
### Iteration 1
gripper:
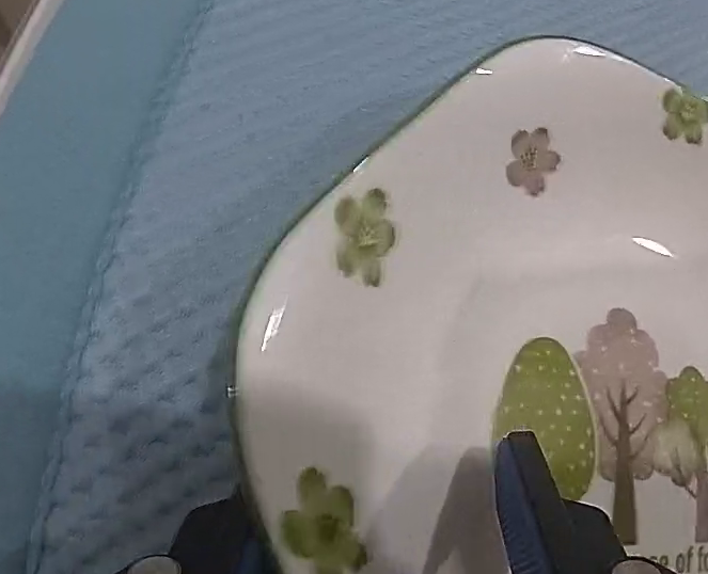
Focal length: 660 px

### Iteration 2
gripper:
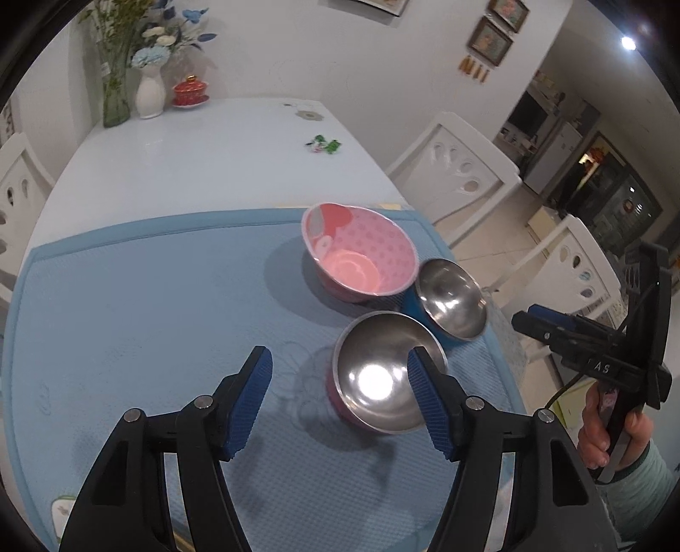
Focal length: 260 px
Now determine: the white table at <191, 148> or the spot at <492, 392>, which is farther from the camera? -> The white table at <191, 148>
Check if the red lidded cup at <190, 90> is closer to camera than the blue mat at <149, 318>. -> No
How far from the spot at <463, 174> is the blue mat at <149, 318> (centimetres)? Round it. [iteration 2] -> ~79 centimeters
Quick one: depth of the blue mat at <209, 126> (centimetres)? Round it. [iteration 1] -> ~14 centimeters
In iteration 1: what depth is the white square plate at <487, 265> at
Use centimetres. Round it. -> ~14 centimeters
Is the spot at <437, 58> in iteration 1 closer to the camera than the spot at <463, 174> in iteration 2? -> Yes
